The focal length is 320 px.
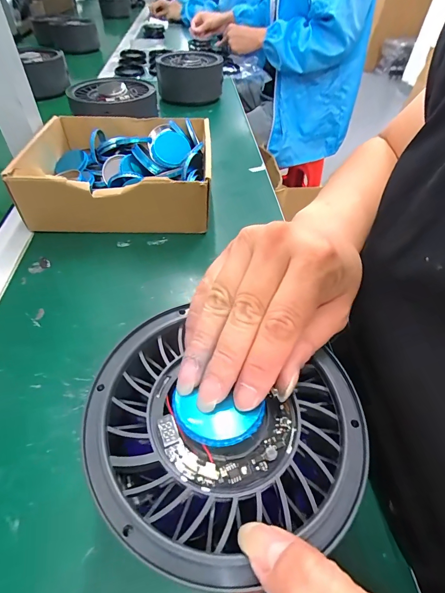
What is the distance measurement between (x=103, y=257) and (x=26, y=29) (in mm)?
1265

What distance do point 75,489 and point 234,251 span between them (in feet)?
0.57

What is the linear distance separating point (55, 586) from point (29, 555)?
22mm

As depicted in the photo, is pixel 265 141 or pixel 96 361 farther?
pixel 265 141

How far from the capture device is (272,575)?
0.379ft

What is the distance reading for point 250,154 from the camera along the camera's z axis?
85.3cm

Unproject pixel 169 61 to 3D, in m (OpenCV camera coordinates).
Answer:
(-0.112, -0.497, 0.658)

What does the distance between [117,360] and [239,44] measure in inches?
48.58

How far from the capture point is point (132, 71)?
0.82 metres

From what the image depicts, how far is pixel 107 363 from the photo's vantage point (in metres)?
0.18

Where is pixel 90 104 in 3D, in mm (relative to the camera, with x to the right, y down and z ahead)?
(-193, -280, 454)

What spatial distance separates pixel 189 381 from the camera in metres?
0.17

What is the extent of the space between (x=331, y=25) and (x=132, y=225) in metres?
0.94

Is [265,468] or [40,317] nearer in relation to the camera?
[265,468]

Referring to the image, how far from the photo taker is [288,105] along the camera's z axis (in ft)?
3.62

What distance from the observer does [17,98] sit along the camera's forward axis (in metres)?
0.37

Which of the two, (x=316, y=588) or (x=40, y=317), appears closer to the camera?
(x=316, y=588)

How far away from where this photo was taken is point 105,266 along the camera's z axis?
331 mm

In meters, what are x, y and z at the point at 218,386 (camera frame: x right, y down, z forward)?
(-0.002, 0.044, 0.159)

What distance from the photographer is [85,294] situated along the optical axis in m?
0.30

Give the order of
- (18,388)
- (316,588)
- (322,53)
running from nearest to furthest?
(316,588)
(18,388)
(322,53)

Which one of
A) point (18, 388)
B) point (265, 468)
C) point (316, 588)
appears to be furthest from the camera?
point (18, 388)

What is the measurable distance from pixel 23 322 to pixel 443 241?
313mm
